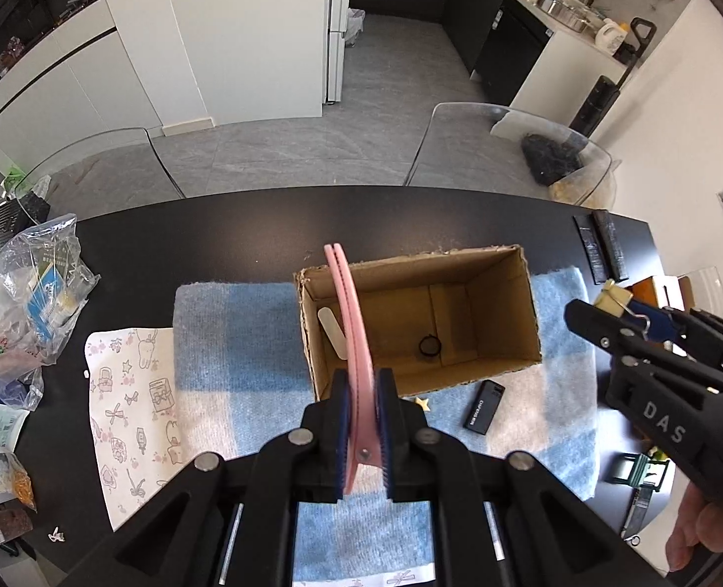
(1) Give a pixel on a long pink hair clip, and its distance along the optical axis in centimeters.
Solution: column 353, row 347, 11.7cm
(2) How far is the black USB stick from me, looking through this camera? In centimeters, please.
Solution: 33.6cm.
